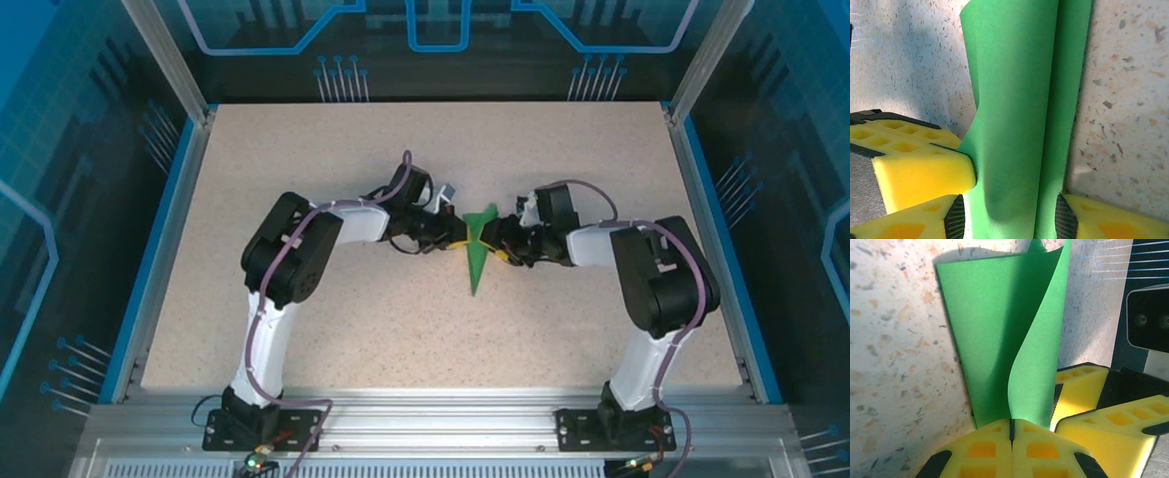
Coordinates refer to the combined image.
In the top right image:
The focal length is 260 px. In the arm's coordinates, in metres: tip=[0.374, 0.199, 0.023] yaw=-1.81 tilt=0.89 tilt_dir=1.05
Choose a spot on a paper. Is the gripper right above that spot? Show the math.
Paper: at (1018, 84)
Spot straight below the gripper: (1021, 201)
Gap right in the picture: about 0.000 m
Gap up in the picture: about 0.045 m
Picture right, in the arm's axes = (cos(yaw), sin(yaw)) = (cos(-1.81), sin(-1.81)) = (-0.237, -0.972)
Picture up, in the arm's axes = (-sin(yaw), cos(yaw)) = (0.972, -0.237)
Move = gap right * picture right + gap up * picture up = 0.000 * (-0.237, -0.972) + 0.045 * (0.972, -0.237) = (0.044, -0.011) m
Target = tip + move = (0.374, 0.199) + (0.044, -0.011) = (0.418, 0.188) m
Length of the move = sqrt(0.044^2 + (-0.011)^2) = 0.045 m
Lined up (within 0.02 m)? 0.045 >= 0.02, so no
